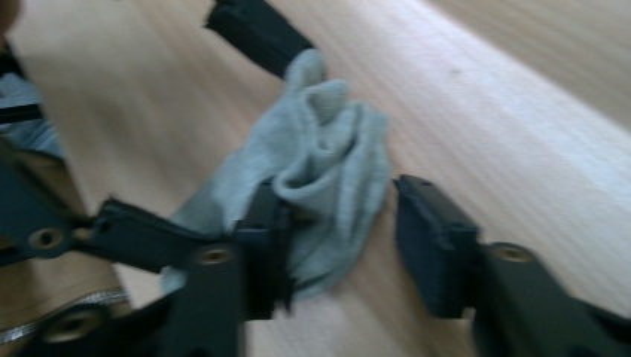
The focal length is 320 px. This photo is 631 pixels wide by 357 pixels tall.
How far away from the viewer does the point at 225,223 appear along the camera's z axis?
9.8 centimetres

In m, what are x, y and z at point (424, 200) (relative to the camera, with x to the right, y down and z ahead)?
(0.026, 0.005, 0.077)

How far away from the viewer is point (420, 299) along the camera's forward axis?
0.337 feet

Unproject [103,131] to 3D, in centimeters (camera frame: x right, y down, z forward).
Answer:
(-11.1, -2.5, 16.9)

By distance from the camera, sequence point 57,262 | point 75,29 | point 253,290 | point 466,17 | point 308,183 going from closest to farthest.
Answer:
1. point 253,290
2. point 308,183
3. point 466,17
4. point 57,262
5. point 75,29

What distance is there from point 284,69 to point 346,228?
0.06 meters

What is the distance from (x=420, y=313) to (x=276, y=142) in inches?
2.75

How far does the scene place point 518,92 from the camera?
107 millimetres

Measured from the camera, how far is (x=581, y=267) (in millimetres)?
91

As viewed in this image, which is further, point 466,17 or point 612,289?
point 466,17

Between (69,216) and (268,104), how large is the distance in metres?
0.08

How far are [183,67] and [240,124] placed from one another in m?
0.05

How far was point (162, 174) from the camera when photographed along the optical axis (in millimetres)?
149

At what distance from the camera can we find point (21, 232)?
3.12 inches

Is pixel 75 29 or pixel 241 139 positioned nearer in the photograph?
pixel 241 139

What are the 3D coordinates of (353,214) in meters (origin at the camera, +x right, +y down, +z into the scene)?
(0.011, 0.010, 0.090)

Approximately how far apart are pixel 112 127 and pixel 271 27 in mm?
112

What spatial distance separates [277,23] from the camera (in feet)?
0.36

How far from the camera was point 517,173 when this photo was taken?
10.2 cm

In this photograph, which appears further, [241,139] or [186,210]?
[241,139]

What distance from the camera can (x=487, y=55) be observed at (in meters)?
0.11

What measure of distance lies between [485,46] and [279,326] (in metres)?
0.12

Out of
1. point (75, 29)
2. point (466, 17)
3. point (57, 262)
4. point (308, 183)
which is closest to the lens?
point (308, 183)
